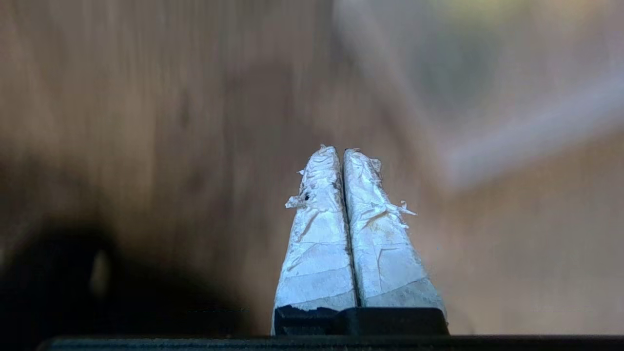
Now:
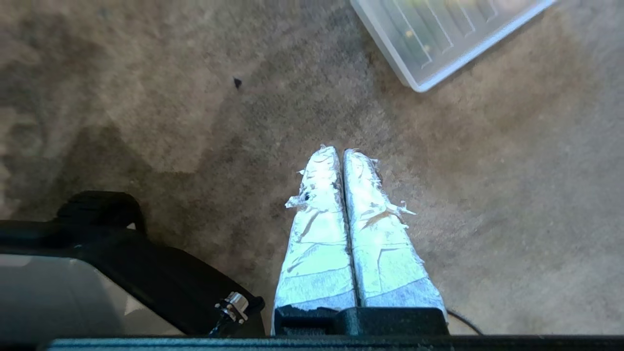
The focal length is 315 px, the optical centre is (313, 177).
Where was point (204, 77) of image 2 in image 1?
[136, 120]
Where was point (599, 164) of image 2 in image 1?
out of view
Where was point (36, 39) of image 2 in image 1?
out of view
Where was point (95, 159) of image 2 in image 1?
[31, 201]
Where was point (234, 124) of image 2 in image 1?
[188, 176]
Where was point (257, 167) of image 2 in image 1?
[224, 221]
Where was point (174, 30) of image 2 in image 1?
[73, 54]
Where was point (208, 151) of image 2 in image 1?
[163, 202]
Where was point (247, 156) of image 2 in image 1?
[211, 210]
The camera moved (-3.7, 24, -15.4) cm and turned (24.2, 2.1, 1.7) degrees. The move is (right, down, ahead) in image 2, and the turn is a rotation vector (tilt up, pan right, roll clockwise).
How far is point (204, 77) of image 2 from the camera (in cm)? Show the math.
Match in image 1: (136, 120)
Lens distortion: small
Corrected for the turn = (136, 120) rotated by (-24.2, -2.1, -1.7) degrees = (117, 261)
Parallax in y = 261 − 77 = 184 px
Pixels from centre = 261 − 177 = 84 px
Depth = (focal length × move down − pixels from centre × move ahead) / parallax = (315 × 24 − 84 × (-15.4)) / 184 = (7560 − (-1293.6)) / 184 = 8853.6 / 184 = 48.1 cm
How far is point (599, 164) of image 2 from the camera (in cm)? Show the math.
Match in image 1: out of view, so can't triangulate
Depth ≈ 49.5 cm
